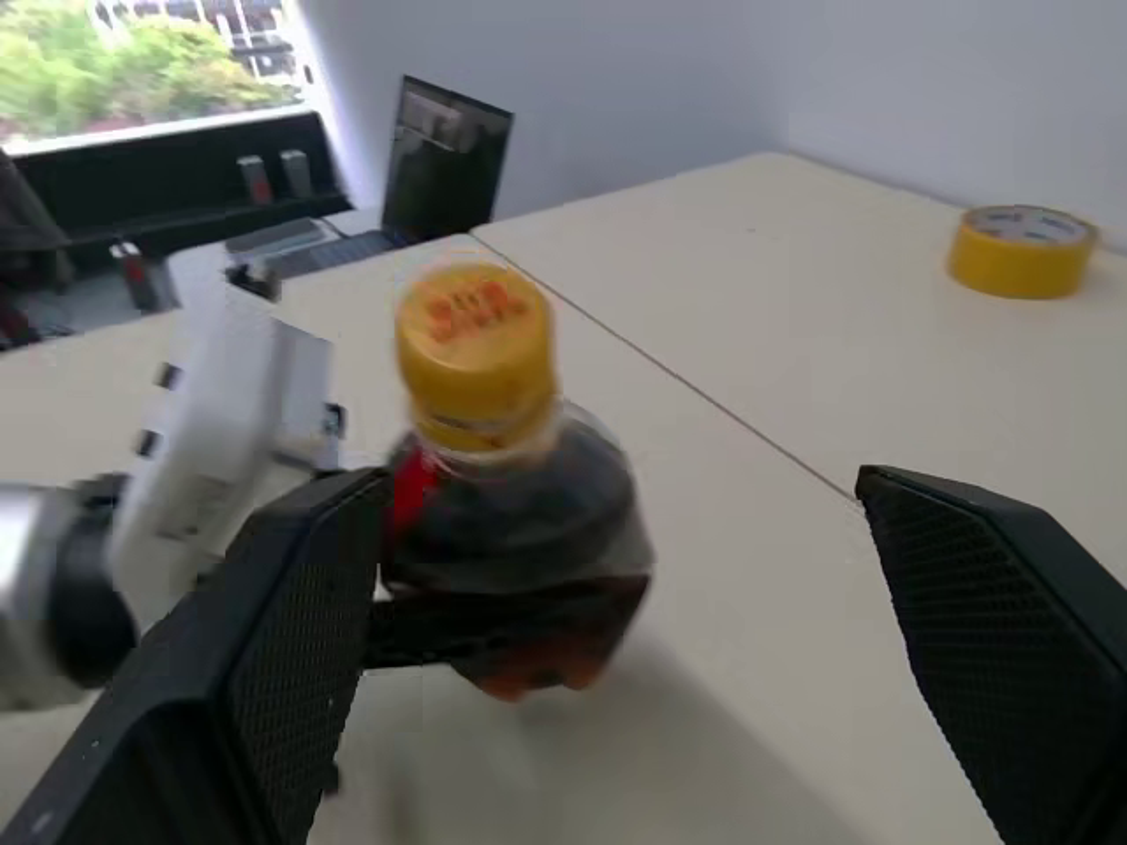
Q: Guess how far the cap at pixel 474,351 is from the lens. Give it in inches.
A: 4.6
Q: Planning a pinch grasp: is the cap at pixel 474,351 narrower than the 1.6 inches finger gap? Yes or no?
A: yes
